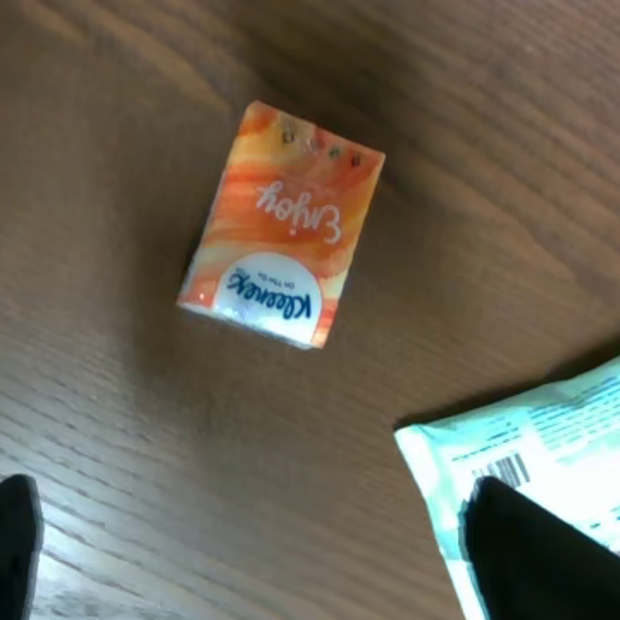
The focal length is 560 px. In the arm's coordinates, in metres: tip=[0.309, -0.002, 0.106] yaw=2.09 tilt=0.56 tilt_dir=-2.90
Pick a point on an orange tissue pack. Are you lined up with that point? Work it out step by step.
Orange tissue pack: at (298, 181)
Where the gripper would land: (189, 422)
Offset right in the picture ≈ 0.034 m
Offset up in the picture ≈ 0.085 m
Picture right, in the arm's axes = (cos(yaw), sin(yaw)) = (cos(2.09), sin(2.09)) = (-0.496, 0.868)
Picture up, in the arm's axes = (-sin(yaw), cos(yaw)) = (-0.868, -0.496)
Move = offset right × picture right + offset up × picture up = 0.034 × (-0.496, 0.868) + 0.085 × (-0.868, -0.496) = (-0.091, -0.013) m
New position = tip + move = (0.309, -0.002) + (-0.091, -0.013) = (0.218, -0.015) m
Length of the move = √((-0.091)² + (-0.013)²) = 0.092 m
Lined up (within 0.02 m)? 0.092 ≥ 0.02, so no
